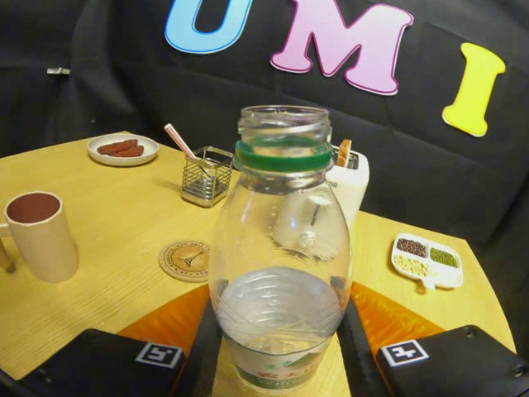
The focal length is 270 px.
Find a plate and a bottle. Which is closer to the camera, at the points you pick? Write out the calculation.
Plate: at (99, 141), depth ≈ 65.4 cm
Bottle: at (279, 267), depth ≈ 9.2 cm
Compare the depths: 9.2 < 65.4
Closer to the camera: bottle
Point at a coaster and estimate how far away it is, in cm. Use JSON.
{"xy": [184, 255], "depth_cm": 33.6}
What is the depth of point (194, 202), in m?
0.50
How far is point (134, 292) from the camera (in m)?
0.25
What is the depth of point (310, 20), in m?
0.63
